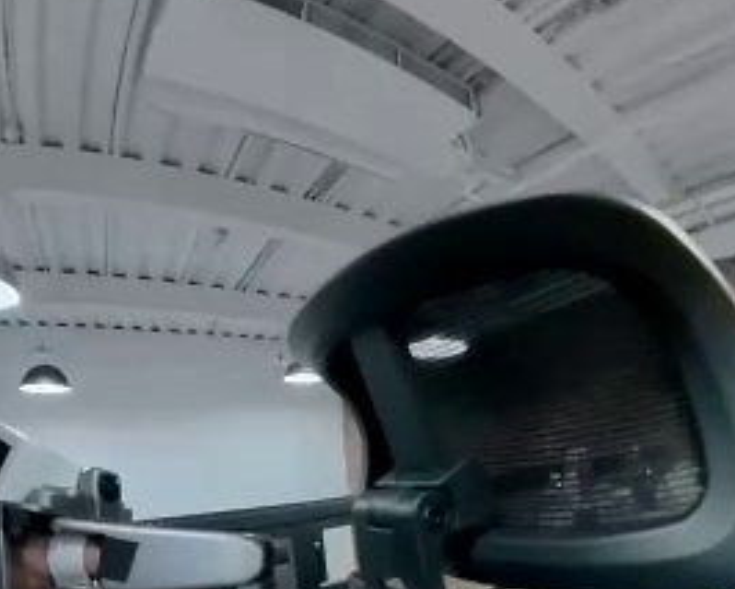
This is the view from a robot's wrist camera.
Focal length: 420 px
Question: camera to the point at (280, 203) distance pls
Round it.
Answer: 10 feet

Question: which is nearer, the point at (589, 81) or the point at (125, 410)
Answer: The point at (589, 81)

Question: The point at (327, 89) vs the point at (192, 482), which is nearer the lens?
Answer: The point at (327, 89)

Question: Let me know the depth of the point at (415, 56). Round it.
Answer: 7 feet

